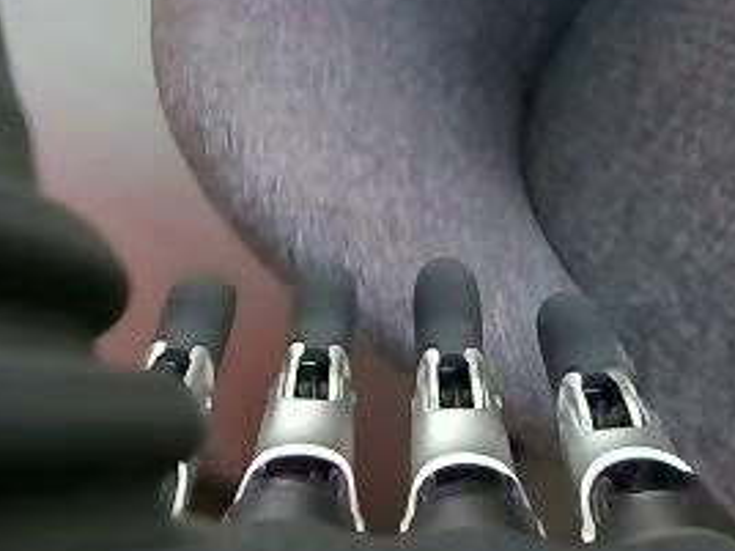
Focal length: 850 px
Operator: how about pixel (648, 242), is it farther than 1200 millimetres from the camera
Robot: No.
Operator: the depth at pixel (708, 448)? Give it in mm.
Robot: 476
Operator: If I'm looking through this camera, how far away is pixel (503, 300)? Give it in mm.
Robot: 535
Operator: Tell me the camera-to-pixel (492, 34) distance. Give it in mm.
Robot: 801
